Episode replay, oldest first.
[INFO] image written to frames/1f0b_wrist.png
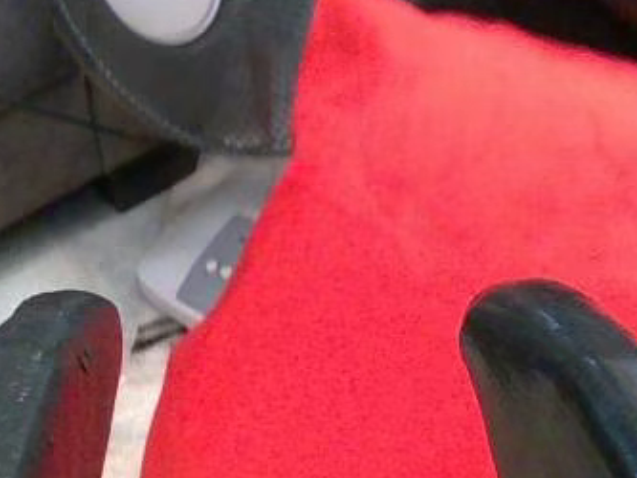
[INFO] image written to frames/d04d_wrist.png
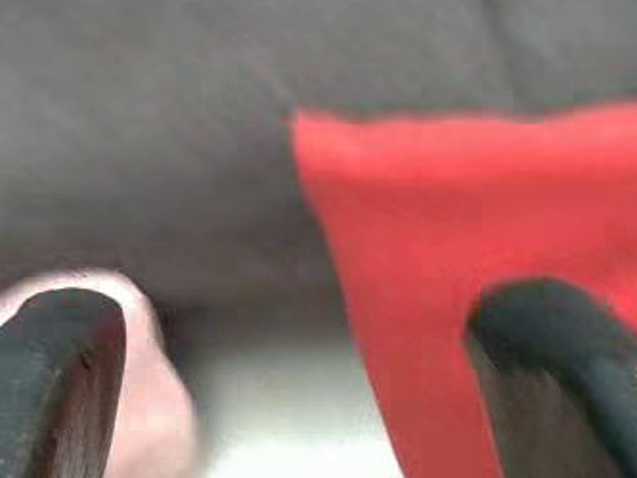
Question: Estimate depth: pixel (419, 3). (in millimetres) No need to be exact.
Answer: 689 mm, roughly.

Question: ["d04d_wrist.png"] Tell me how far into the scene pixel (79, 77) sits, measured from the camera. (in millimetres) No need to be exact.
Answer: About 659 mm from the camera.

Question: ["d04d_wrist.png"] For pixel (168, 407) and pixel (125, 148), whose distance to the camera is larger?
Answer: I'd go with pixel (168, 407).

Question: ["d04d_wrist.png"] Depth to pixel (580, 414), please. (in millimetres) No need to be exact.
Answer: About 73 mm.

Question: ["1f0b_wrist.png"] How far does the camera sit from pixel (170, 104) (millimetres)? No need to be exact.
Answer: It's about 570 mm away.

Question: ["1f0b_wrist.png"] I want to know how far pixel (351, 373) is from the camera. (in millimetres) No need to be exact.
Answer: It's about 293 mm away.

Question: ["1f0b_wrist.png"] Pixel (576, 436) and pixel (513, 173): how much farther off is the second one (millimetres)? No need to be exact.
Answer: 206 mm, approximately.

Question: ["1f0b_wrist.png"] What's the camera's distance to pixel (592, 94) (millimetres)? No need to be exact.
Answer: Looks like 280 mm.

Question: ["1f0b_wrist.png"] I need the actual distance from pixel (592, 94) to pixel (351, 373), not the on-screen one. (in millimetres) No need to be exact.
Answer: About 130 mm, straight-line.

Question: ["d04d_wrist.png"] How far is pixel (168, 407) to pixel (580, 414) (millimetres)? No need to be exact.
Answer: approx 725 mm

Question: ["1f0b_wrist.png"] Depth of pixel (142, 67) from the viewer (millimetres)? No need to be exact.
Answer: About 555 mm.

